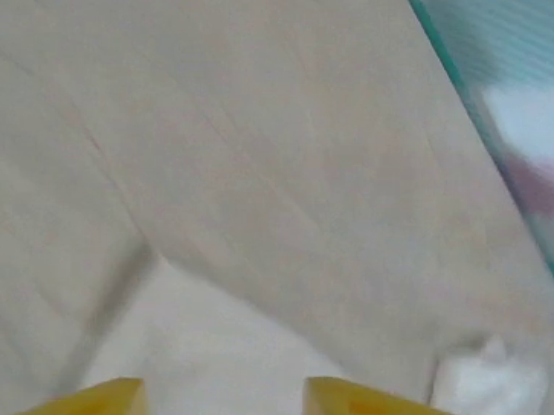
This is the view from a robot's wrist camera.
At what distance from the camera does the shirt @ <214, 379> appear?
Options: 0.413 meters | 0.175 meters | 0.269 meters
0.269 meters
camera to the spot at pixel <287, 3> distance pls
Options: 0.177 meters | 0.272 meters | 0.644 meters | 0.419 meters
0.272 meters
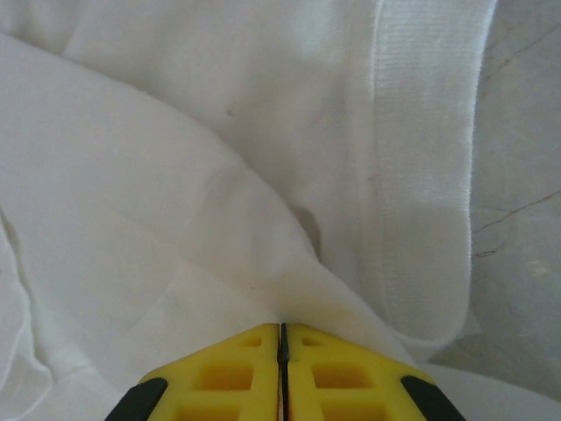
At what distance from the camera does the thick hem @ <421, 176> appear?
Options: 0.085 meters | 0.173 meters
0.085 meters
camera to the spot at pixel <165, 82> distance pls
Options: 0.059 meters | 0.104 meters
0.104 meters
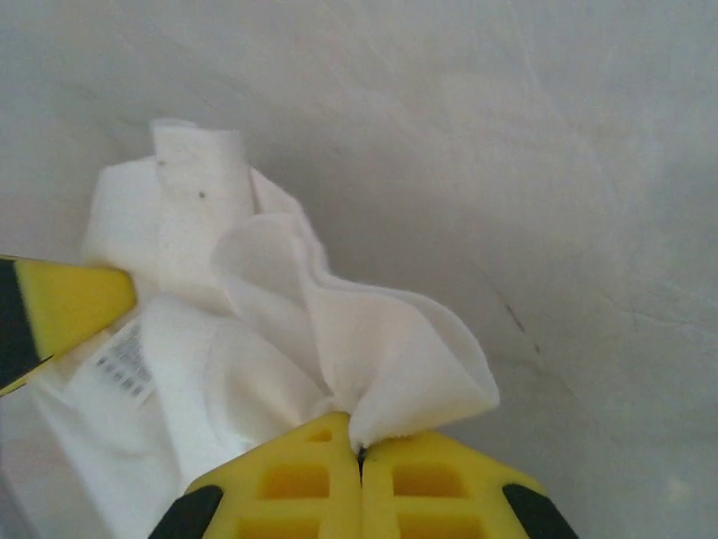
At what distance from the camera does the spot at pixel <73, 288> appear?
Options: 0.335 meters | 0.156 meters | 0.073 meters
0.156 meters
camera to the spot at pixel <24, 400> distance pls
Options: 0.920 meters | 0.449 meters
0.449 meters
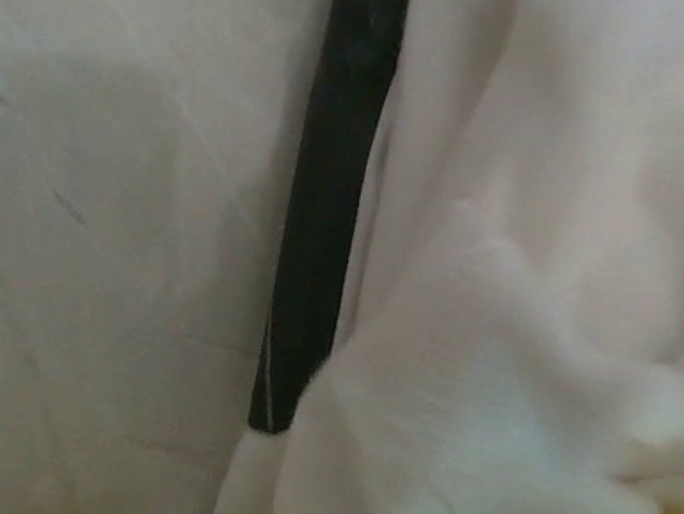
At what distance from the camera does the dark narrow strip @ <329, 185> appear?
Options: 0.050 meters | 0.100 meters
0.100 meters
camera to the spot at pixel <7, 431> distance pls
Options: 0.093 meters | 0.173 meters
0.093 meters
